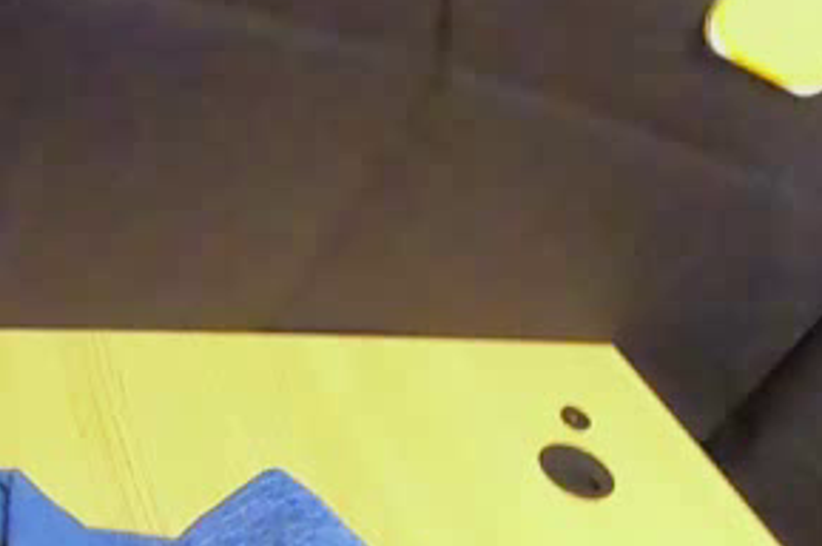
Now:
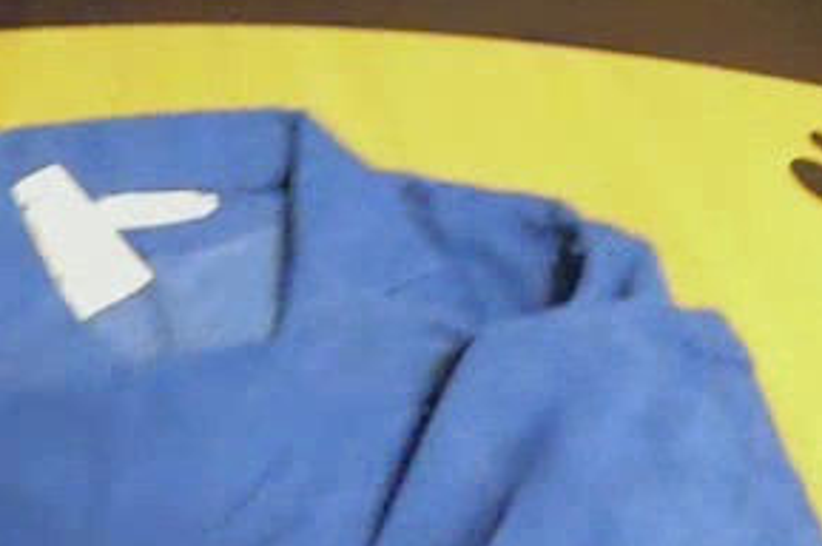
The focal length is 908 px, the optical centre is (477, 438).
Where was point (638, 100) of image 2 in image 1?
[376, 394]
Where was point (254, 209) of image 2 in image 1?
out of view
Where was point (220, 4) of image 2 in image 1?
out of view
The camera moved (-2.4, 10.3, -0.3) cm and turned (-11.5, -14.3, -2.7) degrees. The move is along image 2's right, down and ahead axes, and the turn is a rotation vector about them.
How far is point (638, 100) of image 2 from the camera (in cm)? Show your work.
In image 1: (376, 394)
Lens distortion: too large to triangulate
Estimated depth ~ 53.5 cm
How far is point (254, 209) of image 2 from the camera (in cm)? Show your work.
In image 1: out of view, so can't triangulate
Estimated depth ~ 38.1 cm
